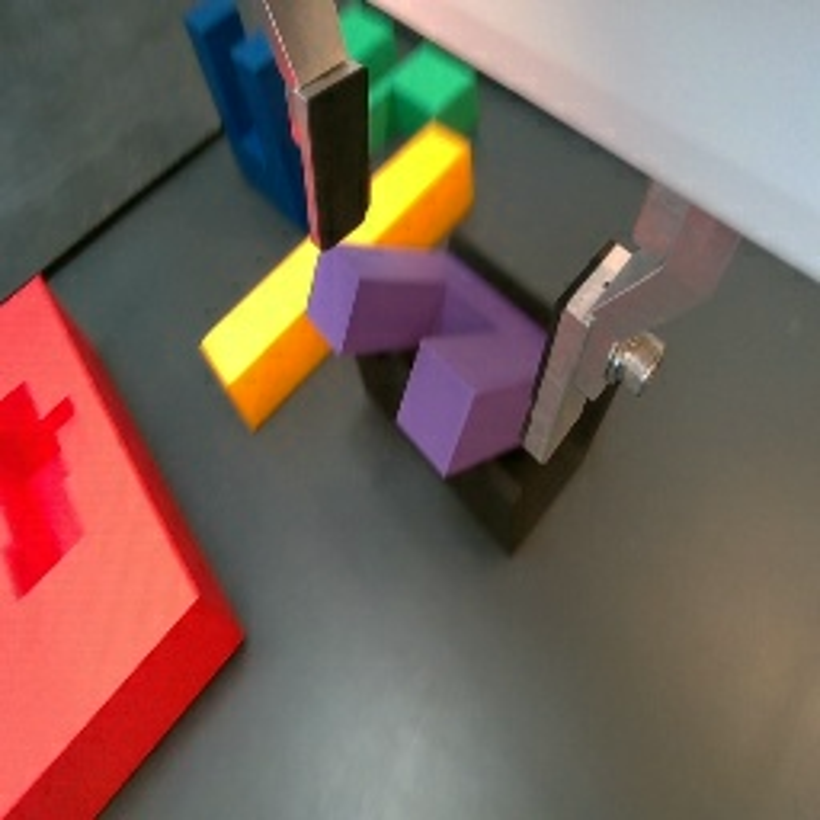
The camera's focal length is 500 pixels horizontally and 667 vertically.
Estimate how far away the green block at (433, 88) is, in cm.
38.8
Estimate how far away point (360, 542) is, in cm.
27.1
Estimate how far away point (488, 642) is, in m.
0.24
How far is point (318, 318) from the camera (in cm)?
24.3
